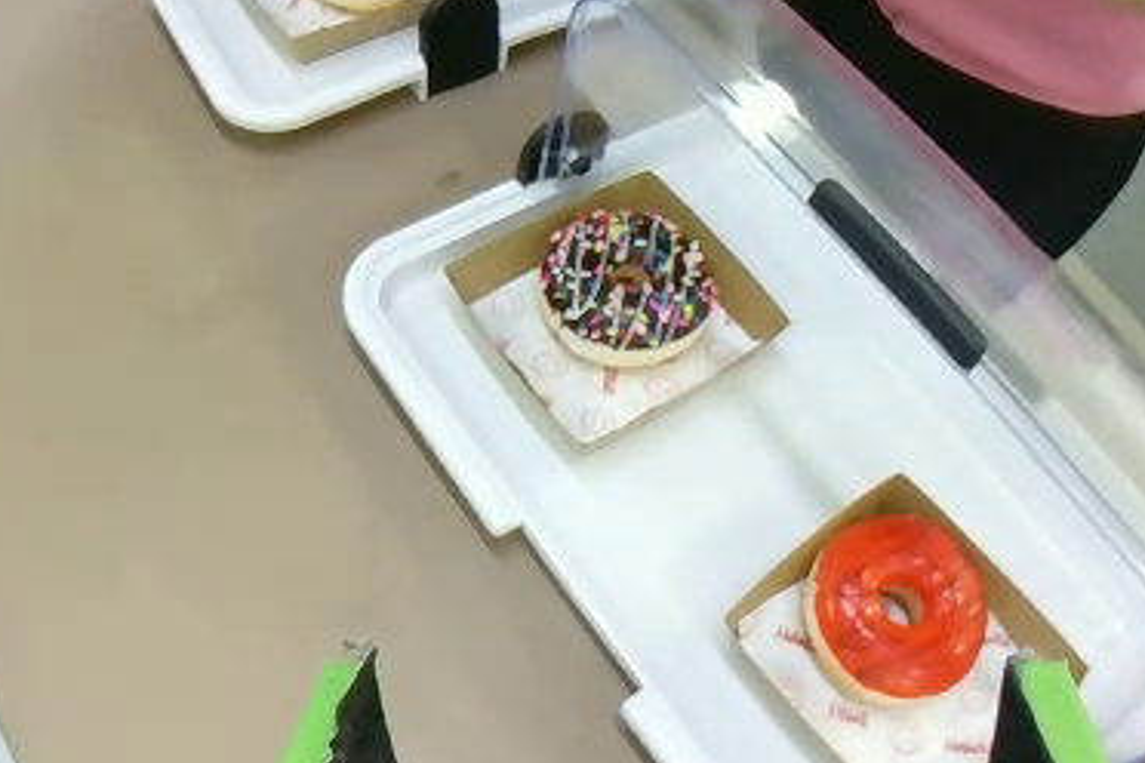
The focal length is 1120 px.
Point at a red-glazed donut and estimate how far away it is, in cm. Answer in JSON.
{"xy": [897, 613], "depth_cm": 52.5}
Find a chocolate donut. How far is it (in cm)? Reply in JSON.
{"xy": [629, 290], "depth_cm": 58.6}
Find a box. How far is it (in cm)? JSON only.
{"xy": [897, 493], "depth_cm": 55.6}
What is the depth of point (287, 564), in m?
0.515
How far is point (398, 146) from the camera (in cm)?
66.3
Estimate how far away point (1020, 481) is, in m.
0.607
